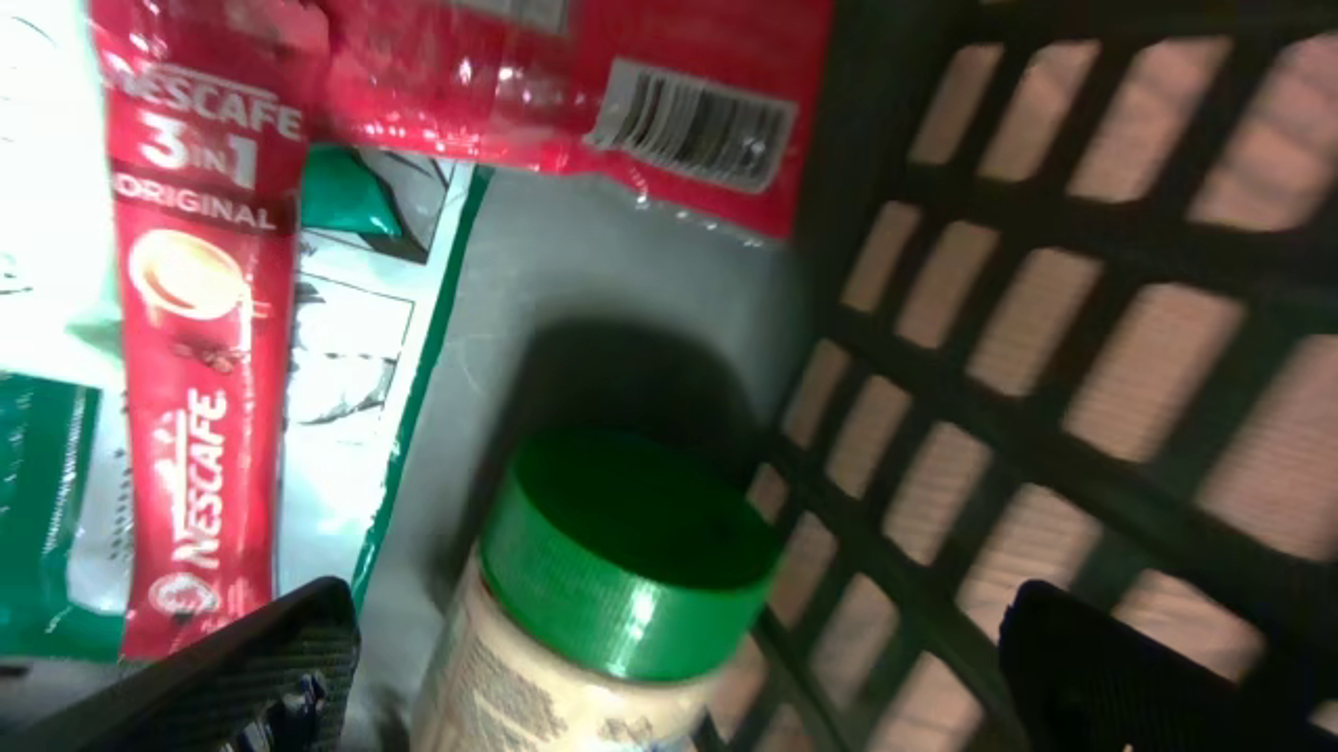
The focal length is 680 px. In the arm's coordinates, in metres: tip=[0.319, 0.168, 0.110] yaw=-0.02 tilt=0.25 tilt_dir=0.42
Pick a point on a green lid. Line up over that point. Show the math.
Green lid: at (630, 550)
Where the gripper would land: (587, 371)
Gap right in the image ≈ 0.003 m
Gap up in the image ≈ -0.023 m
Image right, in the arm's axes = (cos(yaw), sin(yaw)) = (cos(-0.02), sin(-0.02)) = (1.000, -0.020)
Image up, in the arm's axes = (-sin(yaw), cos(yaw)) = (0.020, 1.000)
Move = gap right × image right + gap up × image up = 0.003 × (1.000, -0.020) + (-0.023) × (0.020, 1.000) = (0.003, -0.023) m
Goal = tip + move = (0.319, 0.168) + (0.003, -0.023) = (0.322, 0.145) m
Distance to move = √(0.003² + (-0.023)²) = 0.023 m
Lined up before the move (within 0.02 m)? 0.023 ≥ 0.02, so no
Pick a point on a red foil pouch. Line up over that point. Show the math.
Red foil pouch: at (212, 63)
Where the gripper would land: (587, 371)
Gap right in the image ≈ -0.068 m
Gap up in the image ≈ 0.075 m
Image right, in the arm's axes = (cos(yaw), sin(yaw)) = (cos(-0.02), sin(-0.02)) = (1.000, -0.020)
Image up, in the arm's axes = (-sin(yaw), cos(yaw)) = (0.020, 1.000)
Move = gap right × image right + gap up × image up = -0.068 × (1.000, -0.020) + 0.075 × (0.020, 1.000) = (-0.067, 0.076) m
Goal = tip + move = (0.319, 0.168) + (-0.067, 0.076) = (0.252, 0.244) m
Distance to move = √((-0.067)² + 0.076²) = 0.101 m
Lined up before the move (within 0.02 m)? 0.101 ≥ 0.02, so no
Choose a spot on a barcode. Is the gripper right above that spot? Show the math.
Barcode: at (690, 124)
Where the gripper would land: (587, 371)
Gap right in the image ≈ 0.023 m
Gap up in the image ≈ 0.065 m
Image right, in the arm's axes = (cos(yaw), sin(yaw)) = (cos(-0.02), sin(-0.02)) = (1.000, -0.020)
Image up, in the arm's axes = (-sin(yaw), cos(yaw)) = (0.020, 1.000)
Move = gap right × image right + gap up × image up = 0.023 × (1.000, -0.020) + 0.065 × (0.020, 1.000) = (0.024, 0.065) m
Goal = tip + move = (0.319, 0.168) + (0.024, 0.065) = (0.343, 0.233) m
Distance to move = √(0.024² + 0.065²) = 0.069 m
Lined up (within 0.02 m)? 0.069 ≥ 0.02, so no
